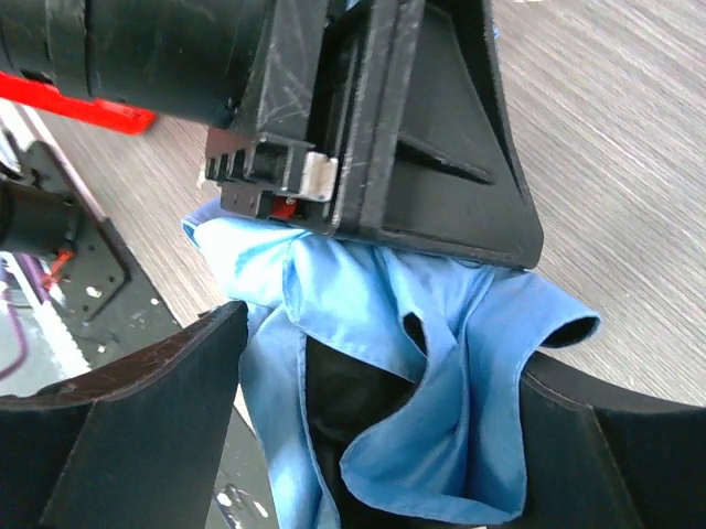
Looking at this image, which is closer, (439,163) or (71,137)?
(439,163)

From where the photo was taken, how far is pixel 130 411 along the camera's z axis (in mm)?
73

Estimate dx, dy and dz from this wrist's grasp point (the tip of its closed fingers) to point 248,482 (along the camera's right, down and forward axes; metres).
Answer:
(-0.080, 0.153, 0.187)

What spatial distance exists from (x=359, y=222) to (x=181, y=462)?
66mm

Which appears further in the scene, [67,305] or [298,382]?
[67,305]

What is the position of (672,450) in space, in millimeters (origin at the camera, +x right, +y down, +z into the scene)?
(37, 22, 50)

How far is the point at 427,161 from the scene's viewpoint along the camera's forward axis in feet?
0.35

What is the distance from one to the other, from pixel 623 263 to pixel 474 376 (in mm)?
204

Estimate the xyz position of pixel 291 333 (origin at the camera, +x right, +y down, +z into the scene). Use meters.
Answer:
(-0.018, 0.020, 0.122)

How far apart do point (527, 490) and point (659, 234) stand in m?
0.24

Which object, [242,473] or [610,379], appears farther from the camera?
[242,473]

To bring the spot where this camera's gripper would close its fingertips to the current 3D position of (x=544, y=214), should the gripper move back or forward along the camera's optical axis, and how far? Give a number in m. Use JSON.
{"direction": "forward", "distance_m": 0.136}

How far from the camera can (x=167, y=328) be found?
14.80 inches

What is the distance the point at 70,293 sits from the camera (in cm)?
41.0

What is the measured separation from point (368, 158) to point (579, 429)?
2.36 inches

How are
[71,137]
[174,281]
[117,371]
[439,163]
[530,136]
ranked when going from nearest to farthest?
[117,371]
[439,163]
[530,136]
[174,281]
[71,137]

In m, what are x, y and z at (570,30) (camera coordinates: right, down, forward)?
(0.146, -0.158, 0.289)

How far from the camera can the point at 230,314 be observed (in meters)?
0.13

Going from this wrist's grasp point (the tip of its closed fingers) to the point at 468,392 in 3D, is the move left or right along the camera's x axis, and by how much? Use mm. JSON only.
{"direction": "right", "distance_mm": 35}

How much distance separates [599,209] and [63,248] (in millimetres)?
453

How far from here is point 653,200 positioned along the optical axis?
26.5 cm

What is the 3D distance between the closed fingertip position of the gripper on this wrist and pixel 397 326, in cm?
3.7

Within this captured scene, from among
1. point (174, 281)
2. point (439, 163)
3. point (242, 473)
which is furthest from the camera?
point (174, 281)

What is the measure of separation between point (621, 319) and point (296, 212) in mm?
246

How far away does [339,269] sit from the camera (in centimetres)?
11.4

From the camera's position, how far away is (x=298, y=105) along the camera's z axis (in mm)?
85

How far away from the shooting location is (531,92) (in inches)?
11.58
